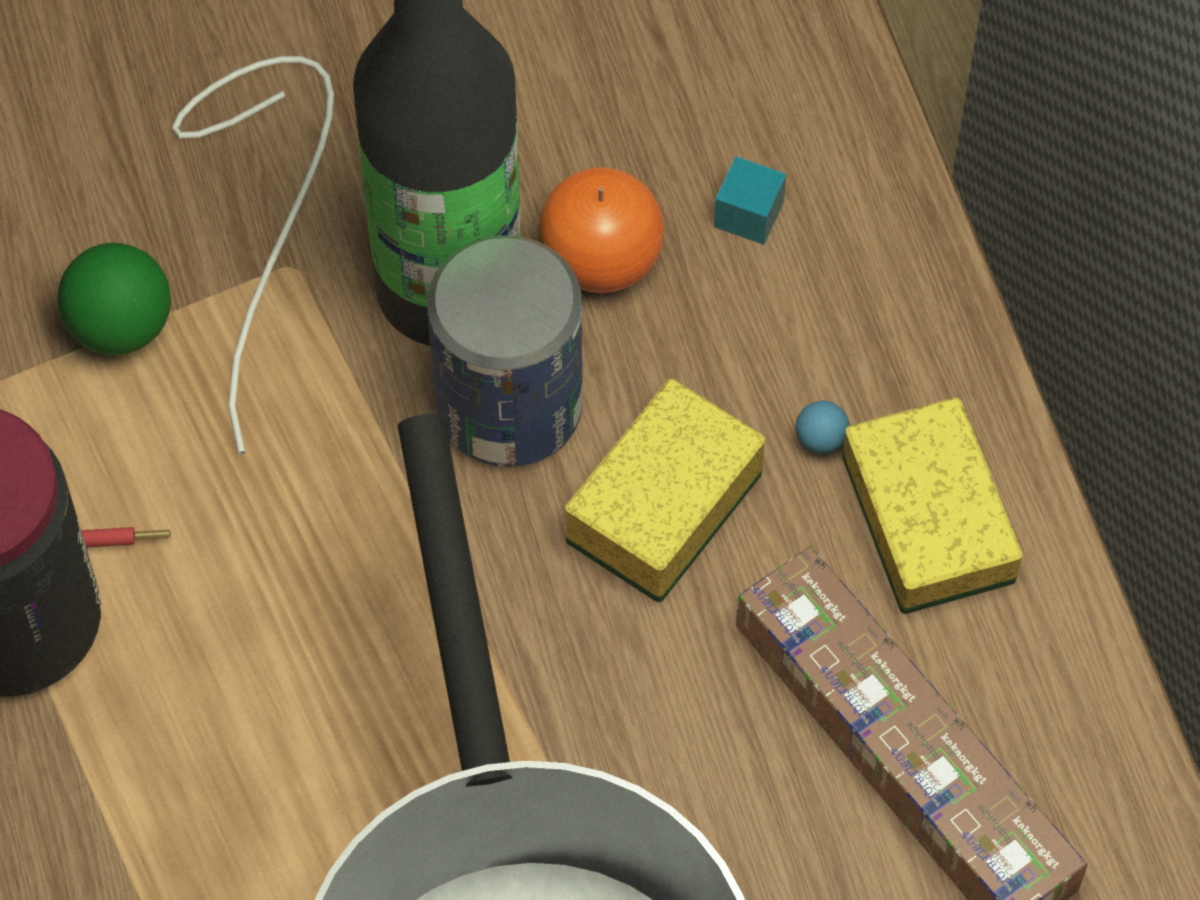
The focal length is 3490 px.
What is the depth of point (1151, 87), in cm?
201.8
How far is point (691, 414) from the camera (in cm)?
171.6
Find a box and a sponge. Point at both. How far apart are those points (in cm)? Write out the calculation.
Box: at (905, 737), depth ≈ 164.0 cm
Sponge: at (931, 505), depth ≈ 170.2 cm
Gap in the image plane ≈ 11.0 cm
Depth gap = 170.2 − 164.0 = 6.2 cm
Straight-line distance = √(gap in the image plane² + depth gap²) = √(11.0² + 6.2²) = 12.6 cm
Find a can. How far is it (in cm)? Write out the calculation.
Pixel: (506, 350)
Edges: (431, 352), (581, 350)
Span in pixels = √((581 − 431)² + (352 − 350)²) = 150 px
Real span ≈ 7.2 cm
Depth = focal length × real span / span in pixels = 3490 × 7.2 / 150 = 167.5 cm
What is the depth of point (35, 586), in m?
1.60
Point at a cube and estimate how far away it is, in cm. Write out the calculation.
Pixel: (749, 200)
Edges: (737, 235), (762, 165)
Span in pixels = √((762 − 737)² + (235 − 165)²) = 74 px
Real span ≈ 3.9 cm
Depth = focal length × real span / span in pixels = 3490 × 3.9 / 74 = 183.9 cm
